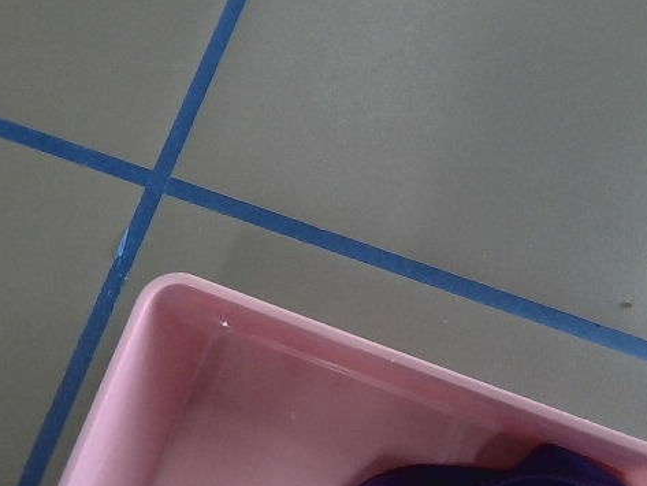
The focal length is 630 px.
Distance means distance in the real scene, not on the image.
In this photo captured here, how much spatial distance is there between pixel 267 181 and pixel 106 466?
16.8cm

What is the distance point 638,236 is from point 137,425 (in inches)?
10.85

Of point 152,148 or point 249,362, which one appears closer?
point 249,362

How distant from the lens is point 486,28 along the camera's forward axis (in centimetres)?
37.1

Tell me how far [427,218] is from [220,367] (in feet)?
0.45

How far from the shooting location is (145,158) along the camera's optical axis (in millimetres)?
353

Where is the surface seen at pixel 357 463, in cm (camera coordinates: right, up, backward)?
(1.7, -11.1, -31.6)

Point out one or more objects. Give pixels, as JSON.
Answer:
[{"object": "pink bin", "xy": [255, 330]}]

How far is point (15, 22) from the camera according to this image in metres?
0.37

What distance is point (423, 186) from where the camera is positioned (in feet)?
1.15

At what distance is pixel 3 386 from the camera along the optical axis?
326mm

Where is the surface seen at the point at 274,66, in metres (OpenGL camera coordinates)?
(-0.028, 0.100, -0.364)

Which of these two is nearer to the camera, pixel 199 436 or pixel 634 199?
pixel 199 436

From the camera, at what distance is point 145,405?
26.6cm

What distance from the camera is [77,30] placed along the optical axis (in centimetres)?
36.8

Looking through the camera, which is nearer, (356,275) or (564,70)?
(356,275)

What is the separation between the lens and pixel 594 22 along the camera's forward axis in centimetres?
37.2

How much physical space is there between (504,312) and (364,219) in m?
0.09
